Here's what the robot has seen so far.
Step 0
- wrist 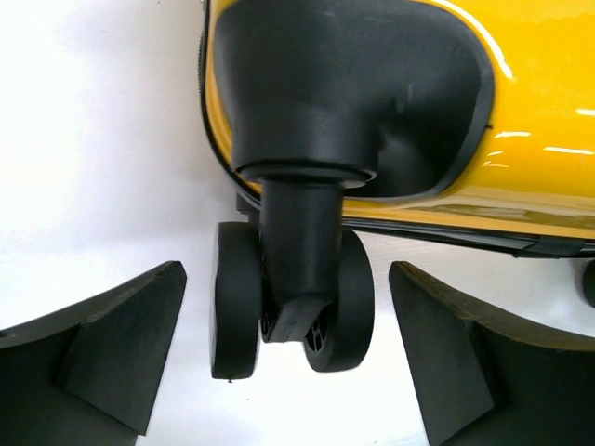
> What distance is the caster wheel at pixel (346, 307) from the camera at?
4.6 in
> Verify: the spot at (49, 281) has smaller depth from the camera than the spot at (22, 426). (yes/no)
no
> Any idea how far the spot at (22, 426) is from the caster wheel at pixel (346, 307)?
3.3 in
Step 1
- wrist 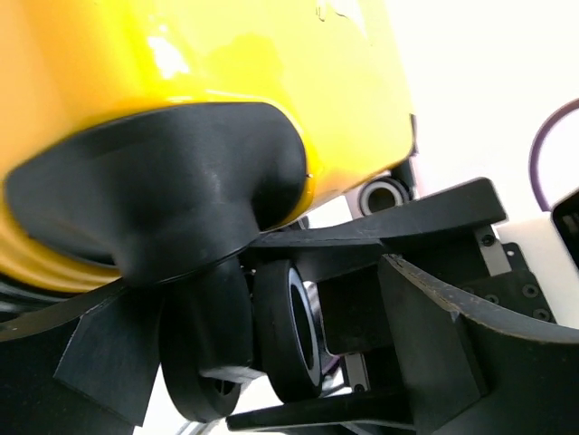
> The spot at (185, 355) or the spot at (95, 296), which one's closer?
the spot at (95, 296)
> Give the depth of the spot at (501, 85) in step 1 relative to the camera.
24.6 in
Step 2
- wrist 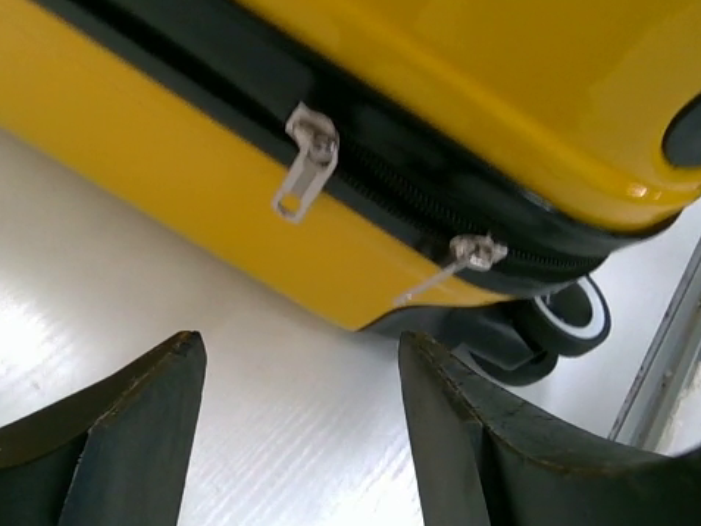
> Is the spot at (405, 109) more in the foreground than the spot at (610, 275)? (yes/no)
yes
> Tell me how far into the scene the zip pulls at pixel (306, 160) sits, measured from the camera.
6.3 in
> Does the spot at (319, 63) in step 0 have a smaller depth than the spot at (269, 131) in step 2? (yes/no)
yes
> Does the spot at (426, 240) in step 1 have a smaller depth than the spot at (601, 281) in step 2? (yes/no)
yes
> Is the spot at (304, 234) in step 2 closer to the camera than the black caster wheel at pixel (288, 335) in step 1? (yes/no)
no
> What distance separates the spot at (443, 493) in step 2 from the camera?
3.9 in
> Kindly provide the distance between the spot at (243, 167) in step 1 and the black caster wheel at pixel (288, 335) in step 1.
2.2 in
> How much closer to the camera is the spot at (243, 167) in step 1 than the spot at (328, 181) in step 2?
2.2 in
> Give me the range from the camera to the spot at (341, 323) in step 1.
7.2 in
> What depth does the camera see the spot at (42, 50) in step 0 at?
11.1 in
